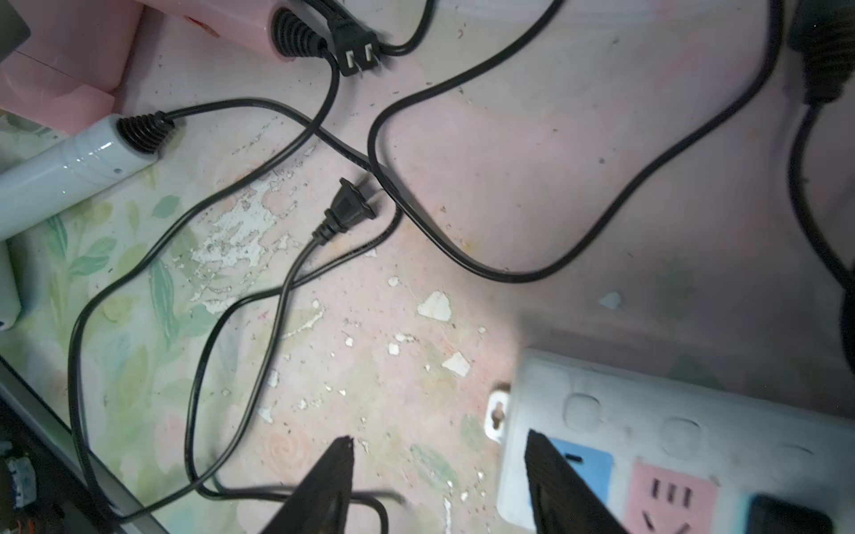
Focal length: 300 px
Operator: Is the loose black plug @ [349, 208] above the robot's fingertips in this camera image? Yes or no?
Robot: yes
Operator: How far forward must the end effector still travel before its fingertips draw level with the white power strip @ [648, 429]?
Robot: 3.1 cm
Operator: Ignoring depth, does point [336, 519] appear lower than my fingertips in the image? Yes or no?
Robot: yes
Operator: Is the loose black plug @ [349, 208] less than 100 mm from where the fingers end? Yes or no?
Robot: no
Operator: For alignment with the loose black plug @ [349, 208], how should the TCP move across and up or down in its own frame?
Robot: left: 5.2 cm; up: 3.9 cm
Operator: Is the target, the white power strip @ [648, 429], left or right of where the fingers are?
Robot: right
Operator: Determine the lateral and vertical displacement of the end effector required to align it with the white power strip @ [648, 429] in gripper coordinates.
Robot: right: 9.8 cm; down: 3.1 cm
